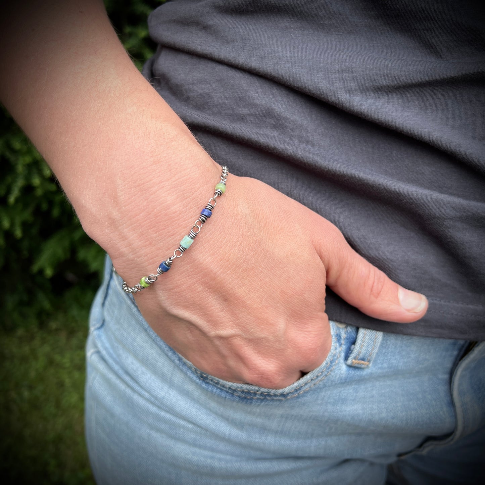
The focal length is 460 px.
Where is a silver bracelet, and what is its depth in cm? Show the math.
Pixel: (184, 241)
Edges: (135, 292), (227, 172)
Apparent span = sqrt((227 - 135)^2 + (292 - 172)^2) = 151 px
True span: about 6.1 cm
Depth = focal length * true span / apparent span = 460 * 6.1 / 151 = 18.6 cm
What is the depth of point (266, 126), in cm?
20.0
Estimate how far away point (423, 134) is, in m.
0.192
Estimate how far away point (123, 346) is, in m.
0.226
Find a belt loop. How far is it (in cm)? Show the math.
Pixel: (364, 348)
Edges: (354, 367), (374, 330)
Apparent span = sqrt((374 - 354)^2 + (367 - 330)^2) = 42 px
True span: about 1.9 cm
Depth = focal length * true span / apparent span = 460 * 1.9 / 42 = 20.8 cm
